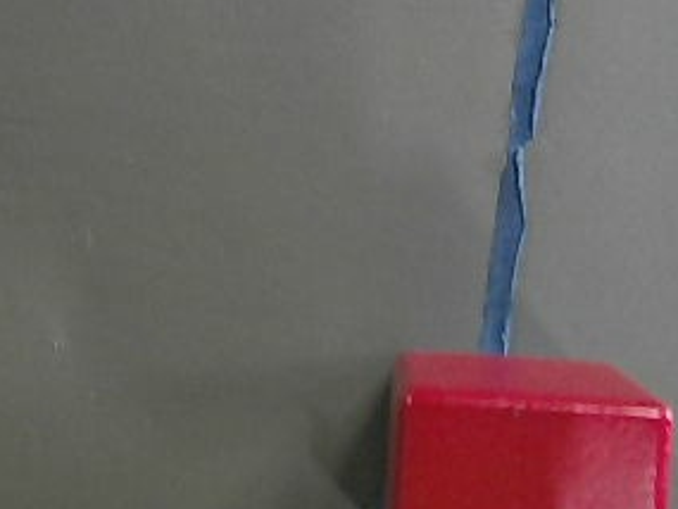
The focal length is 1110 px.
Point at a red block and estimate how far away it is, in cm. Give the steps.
Pixel: (531, 464)
Edges: (388, 491), (666, 504)
Span in pixels = √((666 − 388)² + (504 − 491)²) = 278 px
Actual span ≈ 5.3 cm
Depth = focal length × actual span / span in pixels = 1110 × 5.3 / 278 = 21.2 cm
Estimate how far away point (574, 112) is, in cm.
29.9
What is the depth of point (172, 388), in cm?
29.3
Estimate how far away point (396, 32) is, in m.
0.295
